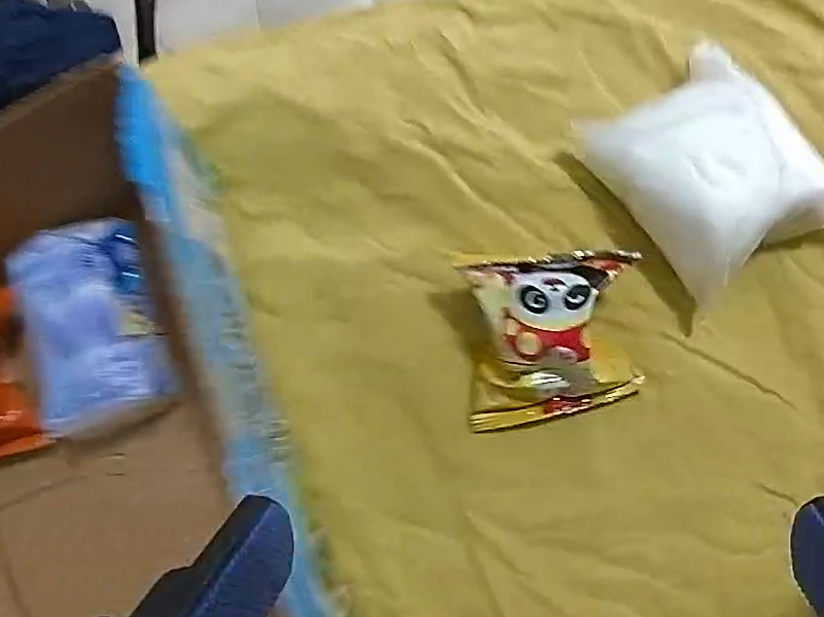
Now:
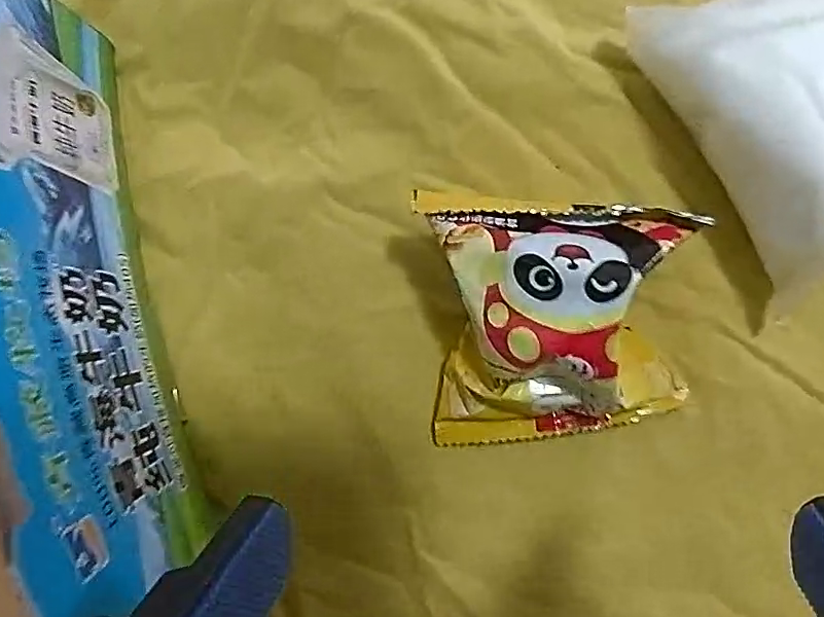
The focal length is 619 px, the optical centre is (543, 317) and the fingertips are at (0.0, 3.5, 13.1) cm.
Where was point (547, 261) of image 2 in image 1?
[538, 288]
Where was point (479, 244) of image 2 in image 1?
[494, 282]
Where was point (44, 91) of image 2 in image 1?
[196, 197]
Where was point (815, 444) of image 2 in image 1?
[749, 415]
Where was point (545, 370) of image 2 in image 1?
[544, 363]
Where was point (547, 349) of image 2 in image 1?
[544, 345]
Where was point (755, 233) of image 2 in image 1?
[676, 266]
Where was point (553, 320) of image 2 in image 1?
[546, 324]
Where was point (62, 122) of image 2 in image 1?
[206, 220]
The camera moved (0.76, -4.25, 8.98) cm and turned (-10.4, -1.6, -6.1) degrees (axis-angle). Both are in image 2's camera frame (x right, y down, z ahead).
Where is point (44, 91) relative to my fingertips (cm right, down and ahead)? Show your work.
In image 1: (196, 197)
Lens distortion: too large to triangulate
Estimated depth: about 12.2 cm
Right of the camera: about -13.9 cm
Down from the camera: about -6.3 cm
From the fingertips = (right, down, depth) - fingertips = (-13.9, -6.3, 12.2) - (0.0, 3.5, 13.1) = (-13.9, -9.8, -0.9) cm
Between the fingers? no
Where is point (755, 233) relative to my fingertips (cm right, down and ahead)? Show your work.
In image 1: (676, 266)
Lens distortion: small
With the camera's turn undone = (676, 266) rotated by (10.4, 1.6, 6.1) degrees = (710, 166)
Parallax in y = 166 - 233 = -67 px
Pixels from centre = 166 - 317 = -151 px
Depth = (focal length * move down - pixels from centre * move ahead) / parallax = (619 * (-4.25) - (-151) * 8.98) / (-67) = (-2630.75 - (-1355.98)) / (-67) = -1274.77 / (-67) = 19.0 cm
Right of the camera: about 6.8 cm
Down from the camera: about -2.7 cm
From the fingertips = (right, down, depth) - fingertips = (6.8, -2.7, 19.0) - (0.0, 3.5, 13.1) = (6.8, -6.2, 5.9) cm
Between the fingers? no
